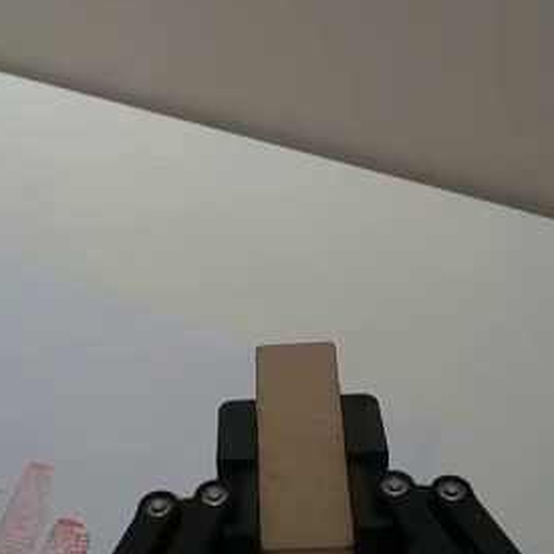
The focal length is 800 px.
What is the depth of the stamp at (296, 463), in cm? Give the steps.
Real size ≈ 1.7 cm
Opposite edges: (259, 466), (345, 461)
Apparent size = √((345 − 259)² + (466 − 461)²) = 86 px
Depth = focal length × real size / apparent size = 800 × 1.7 / 86 = 15.8 cm
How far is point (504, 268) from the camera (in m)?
0.368
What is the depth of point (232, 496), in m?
0.150
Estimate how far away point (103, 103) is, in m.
0.450
